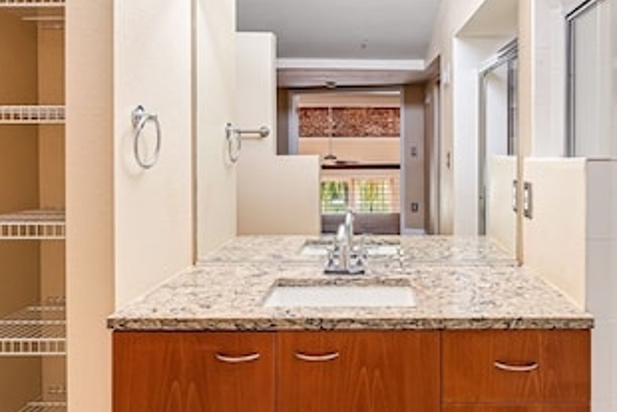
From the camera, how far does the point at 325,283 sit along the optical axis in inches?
81.0

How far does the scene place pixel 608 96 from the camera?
6.51 ft

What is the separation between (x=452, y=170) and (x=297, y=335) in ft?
3.25

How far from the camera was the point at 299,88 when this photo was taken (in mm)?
2311

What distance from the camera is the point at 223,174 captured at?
2.32 m

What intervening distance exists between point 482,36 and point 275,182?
0.95 meters

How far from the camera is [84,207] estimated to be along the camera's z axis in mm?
1668

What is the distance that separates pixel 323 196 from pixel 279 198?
0.54 ft

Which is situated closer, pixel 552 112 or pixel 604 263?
pixel 604 263

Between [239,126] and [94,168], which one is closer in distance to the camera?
[94,168]

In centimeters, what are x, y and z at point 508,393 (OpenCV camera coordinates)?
(52, 48, 156)

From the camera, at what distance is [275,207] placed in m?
2.34

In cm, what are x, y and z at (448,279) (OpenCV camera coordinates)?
(47, 24, 200)

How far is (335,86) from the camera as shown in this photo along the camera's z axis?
230 centimetres

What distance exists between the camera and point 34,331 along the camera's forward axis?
2212mm

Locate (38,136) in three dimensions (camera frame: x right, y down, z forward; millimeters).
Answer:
(-977, -263, 2345)

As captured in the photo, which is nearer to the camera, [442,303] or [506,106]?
[442,303]

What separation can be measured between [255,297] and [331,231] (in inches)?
22.6

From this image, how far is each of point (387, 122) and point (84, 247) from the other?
1161 mm

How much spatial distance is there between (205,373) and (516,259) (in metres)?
1.16

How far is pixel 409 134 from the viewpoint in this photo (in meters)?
2.28
